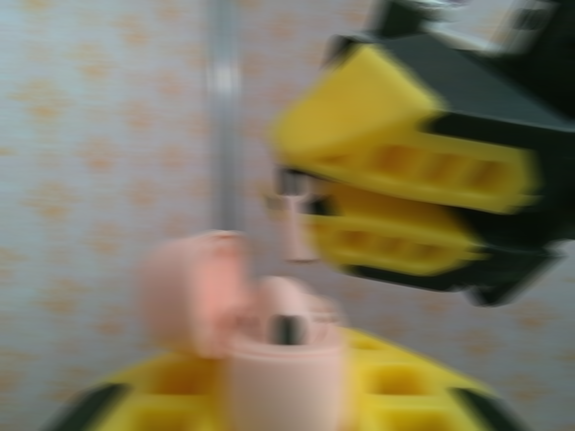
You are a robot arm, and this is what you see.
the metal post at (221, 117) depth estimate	70.5 centimeters
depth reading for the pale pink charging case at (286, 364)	5.0 centimeters
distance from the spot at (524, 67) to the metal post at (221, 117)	64.4 centimeters
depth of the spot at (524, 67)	11.2 centimeters
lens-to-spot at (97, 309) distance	50.3 centimeters
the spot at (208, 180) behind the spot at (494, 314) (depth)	14.6 centimeters
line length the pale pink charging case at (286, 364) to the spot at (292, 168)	5.1 centimeters
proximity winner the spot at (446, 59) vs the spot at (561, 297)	the spot at (446, 59)
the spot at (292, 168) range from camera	8.9 centimeters
